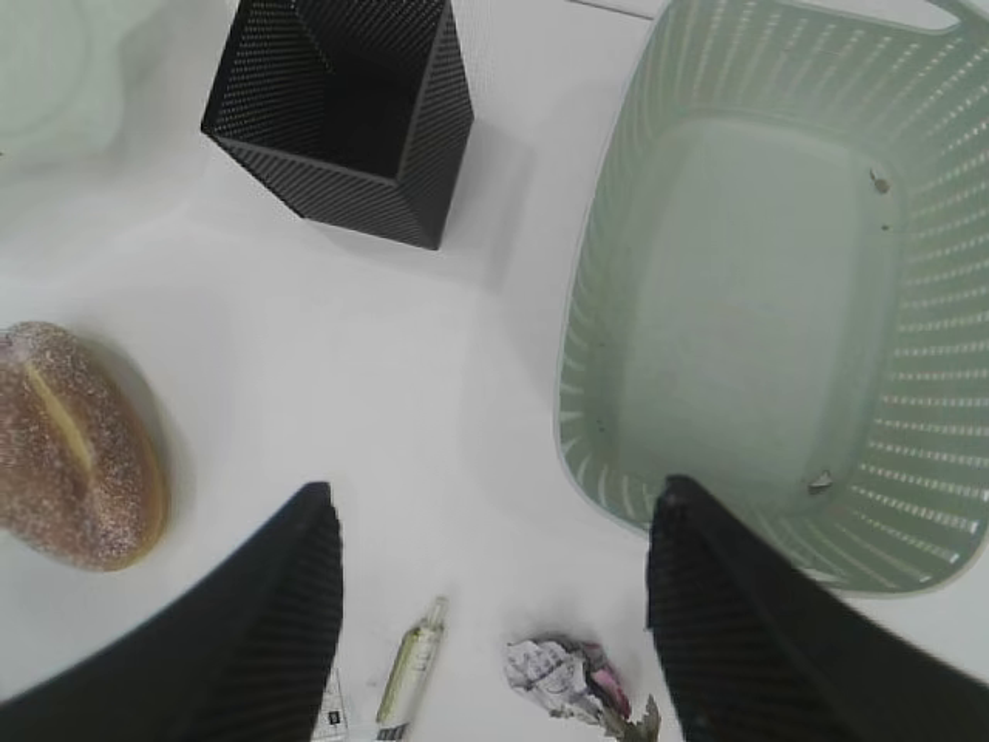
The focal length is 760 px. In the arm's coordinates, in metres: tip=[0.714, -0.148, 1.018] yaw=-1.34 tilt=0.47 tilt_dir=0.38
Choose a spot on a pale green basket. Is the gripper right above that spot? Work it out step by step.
Pale green basket: at (604, 309)
Where the gripper would land: (518, 412)
Error right in the picture ~ 0.041 m
Error up in the picture ~ 0.047 m
Picture right, in the arm's axes = (cos(yaw), sin(yaw)) = (cos(-1.34), sin(-1.34)) = (0.229, -0.973)
Picture up, in the arm's axes = (-sin(yaw), cos(yaw)) = (0.973, 0.229)
Move = error right * picture right + error up * picture up = 0.041 * (0.229, -0.973) + 0.047 * (0.973, 0.229) = (0.055, -0.029) m
Goal = tip + move = (0.714, -0.148) + (0.055, -0.029) = (0.769, -0.177) m
Length of the move = sqrt(0.055**2 + (-0.029)**2) = 0.062 m
Lined up (within 0.02 m)? 0.062 >= 0.02, so no
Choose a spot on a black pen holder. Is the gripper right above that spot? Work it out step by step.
Black pen holder: at (342, 118)
Where the gripper would land: (518, 412)
Error right in the picture ~ -0.085 m
Error up in the picture ~ 0.142 m
Picture right, in the arm's axes = (cos(yaw), sin(yaw)) = (cos(-1.34), sin(-1.34)) = (0.229, -0.973)
Picture up, in the arm's axes = (-sin(yaw), cos(yaw)) = (0.973, 0.229)
Move = error right * picture right + error up * picture up = -0.085 * (0.229, -0.973) + 0.142 * (0.973, 0.229) = (0.119, 0.115) m
Goal = tip + move = (0.714, -0.148) + (0.119, 0.115) = (0.833, -0.033) m
Length of the move = sqrt(0.119**2 + 0.115**2) = 0.165 m
Lined up (within 0.02 m)? 0.165 >= 0.02, so no
